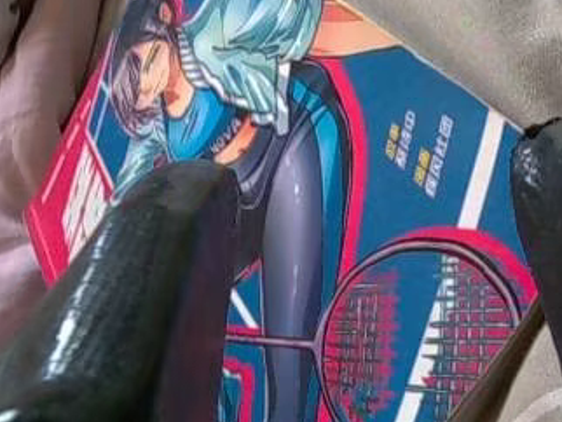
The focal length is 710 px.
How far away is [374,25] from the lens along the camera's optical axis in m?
0.144

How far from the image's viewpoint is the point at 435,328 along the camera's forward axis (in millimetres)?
115

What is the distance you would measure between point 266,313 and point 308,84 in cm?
5.2

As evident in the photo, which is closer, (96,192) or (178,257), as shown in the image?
(178,257)

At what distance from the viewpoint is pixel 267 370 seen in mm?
150

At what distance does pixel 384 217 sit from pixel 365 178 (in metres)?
0.010

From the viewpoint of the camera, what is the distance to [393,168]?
5.15 inches

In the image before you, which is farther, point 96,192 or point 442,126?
point 96,192

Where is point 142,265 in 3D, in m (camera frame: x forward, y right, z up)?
(0.067, -0.013, -0.005)

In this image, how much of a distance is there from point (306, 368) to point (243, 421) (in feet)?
0.079

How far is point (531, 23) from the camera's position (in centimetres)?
11.2

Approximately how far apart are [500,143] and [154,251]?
66 millimetres

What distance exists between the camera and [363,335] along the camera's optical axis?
0.128m

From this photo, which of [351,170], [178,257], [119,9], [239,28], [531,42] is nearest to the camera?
[178,257]

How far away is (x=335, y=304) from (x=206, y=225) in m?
0.060

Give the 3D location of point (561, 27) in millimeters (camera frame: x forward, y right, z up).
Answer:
(107, 45, 30)

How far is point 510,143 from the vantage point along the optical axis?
4.35 inches

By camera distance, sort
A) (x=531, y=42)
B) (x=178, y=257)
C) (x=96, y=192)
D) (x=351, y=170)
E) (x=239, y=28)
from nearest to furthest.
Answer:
(x=178, y=257) → (x=531, y=42) → (x=351, y=170) → (x=239, y=28) → (x=96, y=192)

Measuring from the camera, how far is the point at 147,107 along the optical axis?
0.228 metres

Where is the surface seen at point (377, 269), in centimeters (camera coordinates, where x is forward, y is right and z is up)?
(12.9, 1.8, -1.1)

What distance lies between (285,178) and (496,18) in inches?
2.37

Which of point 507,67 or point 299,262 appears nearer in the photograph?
point 507,67

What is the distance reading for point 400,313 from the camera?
0.122 metres
